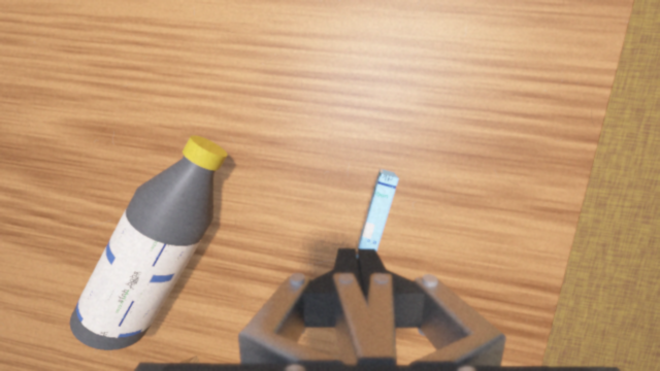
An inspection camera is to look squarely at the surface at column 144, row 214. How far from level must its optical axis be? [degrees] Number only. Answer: 84
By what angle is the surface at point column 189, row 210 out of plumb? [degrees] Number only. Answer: 37
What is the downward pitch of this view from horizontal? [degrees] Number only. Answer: 79
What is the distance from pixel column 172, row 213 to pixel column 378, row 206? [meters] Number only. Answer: 0.150
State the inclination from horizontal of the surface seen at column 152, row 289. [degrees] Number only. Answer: 53
